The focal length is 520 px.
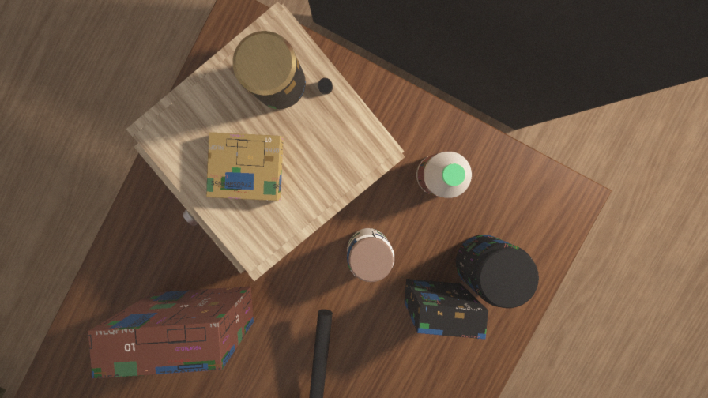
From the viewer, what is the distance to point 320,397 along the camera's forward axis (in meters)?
0.804

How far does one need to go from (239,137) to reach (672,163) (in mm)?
1552

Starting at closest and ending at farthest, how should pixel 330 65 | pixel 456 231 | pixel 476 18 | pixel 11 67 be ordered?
pixel 330 65
pixel 456 231
pixel 476 18
pixel 11 67

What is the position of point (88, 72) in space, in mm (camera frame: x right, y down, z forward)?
(-835, -400, 1634)

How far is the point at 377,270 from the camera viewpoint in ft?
2.390

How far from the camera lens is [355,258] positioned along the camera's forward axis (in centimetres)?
72.7

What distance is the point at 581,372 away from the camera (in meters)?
1.689

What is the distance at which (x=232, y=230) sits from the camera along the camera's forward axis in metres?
0.663

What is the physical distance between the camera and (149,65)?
64.34 inches

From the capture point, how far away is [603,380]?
5.546 feet

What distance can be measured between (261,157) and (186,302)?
0.271 metres

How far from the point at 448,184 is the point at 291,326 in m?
0.355

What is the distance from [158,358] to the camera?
63.5cm

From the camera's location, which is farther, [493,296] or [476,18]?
[476,18]

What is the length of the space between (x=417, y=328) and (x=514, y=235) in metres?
0.266

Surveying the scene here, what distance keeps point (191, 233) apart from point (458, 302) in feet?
1.427

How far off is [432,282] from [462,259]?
0.070 m

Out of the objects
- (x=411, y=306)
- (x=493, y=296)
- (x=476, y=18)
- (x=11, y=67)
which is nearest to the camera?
(x=493, y=296)

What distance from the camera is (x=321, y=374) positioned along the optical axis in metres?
0.794

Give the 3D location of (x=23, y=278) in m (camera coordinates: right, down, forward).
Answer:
(-1.059, 0.254, 1.661)

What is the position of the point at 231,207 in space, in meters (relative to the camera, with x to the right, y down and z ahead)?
(-0.157, 0.011, 0.661)

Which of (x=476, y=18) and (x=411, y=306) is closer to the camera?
(x=411, y=306)
